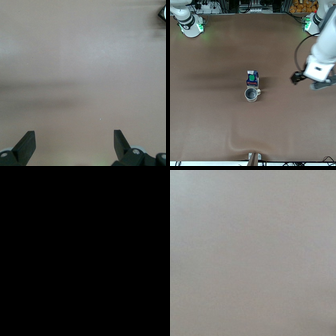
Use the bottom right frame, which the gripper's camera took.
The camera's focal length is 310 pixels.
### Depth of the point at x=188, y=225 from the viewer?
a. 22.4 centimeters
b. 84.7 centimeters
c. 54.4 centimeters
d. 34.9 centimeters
c

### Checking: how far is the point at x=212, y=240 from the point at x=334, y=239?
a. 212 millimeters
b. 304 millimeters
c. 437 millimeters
a

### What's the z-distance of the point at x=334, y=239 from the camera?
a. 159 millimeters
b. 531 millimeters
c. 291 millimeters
b

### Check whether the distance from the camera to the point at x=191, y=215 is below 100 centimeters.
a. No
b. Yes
b

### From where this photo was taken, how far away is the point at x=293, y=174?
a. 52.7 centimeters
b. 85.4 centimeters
a

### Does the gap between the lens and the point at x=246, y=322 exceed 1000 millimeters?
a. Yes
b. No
b

